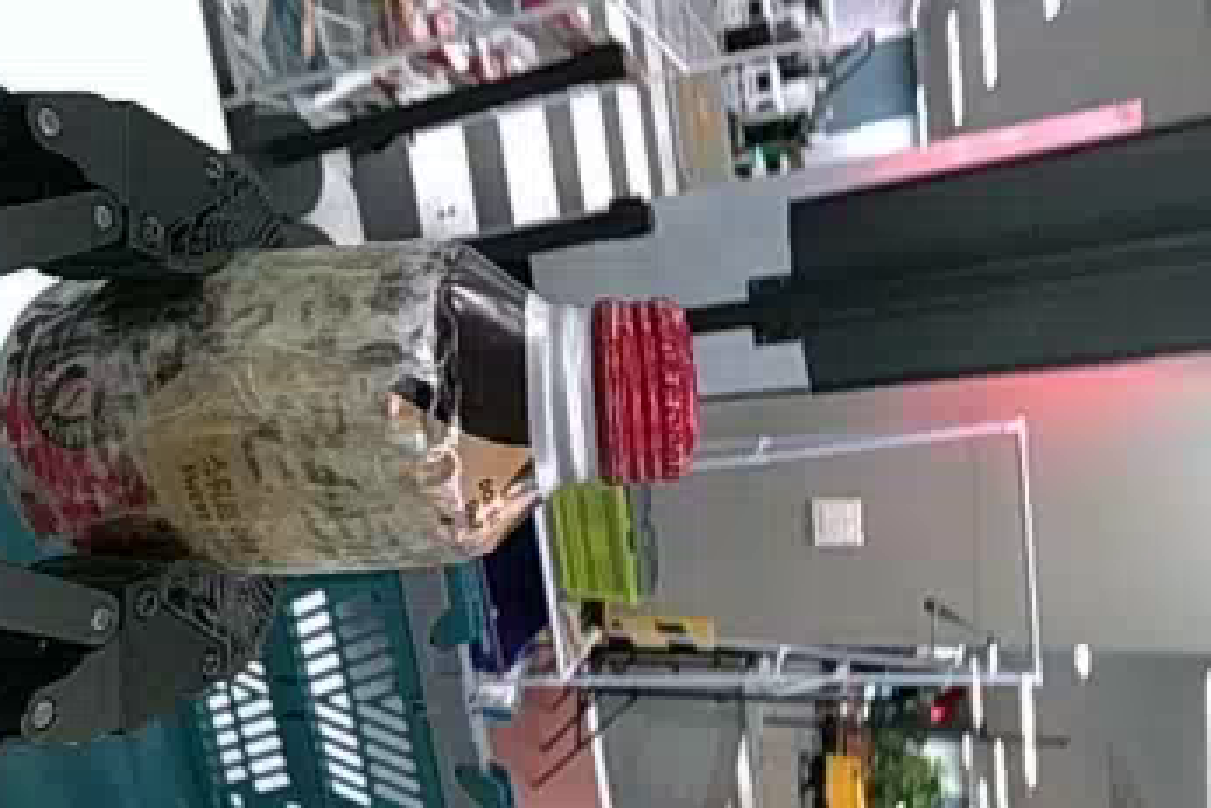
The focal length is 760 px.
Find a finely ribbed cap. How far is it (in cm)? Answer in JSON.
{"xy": [645, 390], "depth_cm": 15.0}
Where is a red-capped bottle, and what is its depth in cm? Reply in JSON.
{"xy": [316, 414], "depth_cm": 13.3}
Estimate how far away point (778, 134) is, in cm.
758.2
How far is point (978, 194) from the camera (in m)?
1.182
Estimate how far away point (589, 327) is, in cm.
15.6
